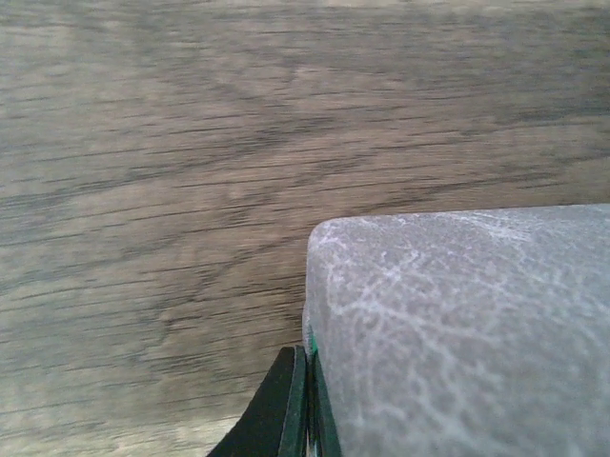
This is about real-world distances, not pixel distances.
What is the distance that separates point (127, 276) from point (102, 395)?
33 mm

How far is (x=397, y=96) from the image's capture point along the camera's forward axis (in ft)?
0.322

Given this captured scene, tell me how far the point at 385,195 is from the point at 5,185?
0.096 metres

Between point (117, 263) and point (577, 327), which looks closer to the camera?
point (577, 327)

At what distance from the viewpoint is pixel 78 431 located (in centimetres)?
9.9

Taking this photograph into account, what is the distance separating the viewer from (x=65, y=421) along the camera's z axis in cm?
9.8

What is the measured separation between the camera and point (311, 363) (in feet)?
0.281

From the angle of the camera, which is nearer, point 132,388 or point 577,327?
point 577,327

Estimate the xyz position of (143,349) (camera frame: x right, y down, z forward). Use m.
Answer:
(-0.044, 0.031, 0.098)

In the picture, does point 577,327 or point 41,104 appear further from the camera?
point 41,104

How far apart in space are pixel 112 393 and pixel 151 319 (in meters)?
0.023

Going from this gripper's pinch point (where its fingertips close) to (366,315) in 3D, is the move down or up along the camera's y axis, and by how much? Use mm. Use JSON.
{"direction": "up", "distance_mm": 19}

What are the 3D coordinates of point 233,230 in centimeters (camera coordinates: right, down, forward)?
(-2.0, 0.0, 9.7)

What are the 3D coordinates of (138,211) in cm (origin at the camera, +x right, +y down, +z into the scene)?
(-4.3, -0.5, 9.5)

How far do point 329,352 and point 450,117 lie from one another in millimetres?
70

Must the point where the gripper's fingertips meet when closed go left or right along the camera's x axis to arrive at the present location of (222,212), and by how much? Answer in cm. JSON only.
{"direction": "left", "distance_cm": 2.3}

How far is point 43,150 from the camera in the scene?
0.091 metres

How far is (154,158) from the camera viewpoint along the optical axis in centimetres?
9.4

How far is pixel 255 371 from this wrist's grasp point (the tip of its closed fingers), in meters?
0.017

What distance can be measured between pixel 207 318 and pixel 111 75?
0.215 ft

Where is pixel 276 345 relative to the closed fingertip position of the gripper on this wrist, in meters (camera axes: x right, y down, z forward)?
(-0.009, -0.004, 0.007)

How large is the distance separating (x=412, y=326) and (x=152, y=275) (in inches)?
2.64

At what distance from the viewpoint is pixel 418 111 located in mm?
99

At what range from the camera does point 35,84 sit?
0.089m

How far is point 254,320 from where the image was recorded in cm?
10.0
